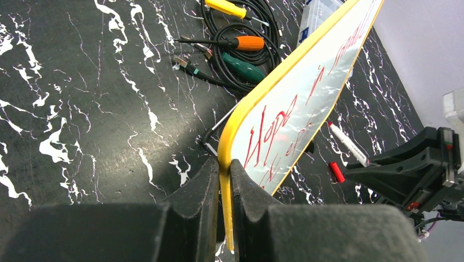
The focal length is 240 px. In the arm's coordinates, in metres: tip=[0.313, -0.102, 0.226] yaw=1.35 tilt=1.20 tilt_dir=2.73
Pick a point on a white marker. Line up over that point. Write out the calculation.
White marker: pixel (347, 142)
Going straight down, the gripper lands at: (157, 182)
Error right in the picture ≈ 0.222 m
Error up in the picture ≈ 0.053 m
Picture right, in the arm's axes = (cos(yaw), sin(yaw)) = (cos(1.35), sin(1.35)) = (0.219, 0.976)
Picture up, in the arm's axes = (-sin(yaw), cos(yaw)) = (-0.976, 0.219)
Move = error right × picture right + error up × picture up = 0.222 × (0.219, 0.976) + 0.053 × (-0.976, 0.219) = (-0.003, 0.228) m
Goal = tip + move = (0.313, -0.102) + (-0.003, 0.228) = (0.310, 0.126) m
Length of the move = √((-0.003)² + 0.228²) = 0.228 m
Lined up before the move (within 0.02 m)? 0.228 ≥ 0.02, so no
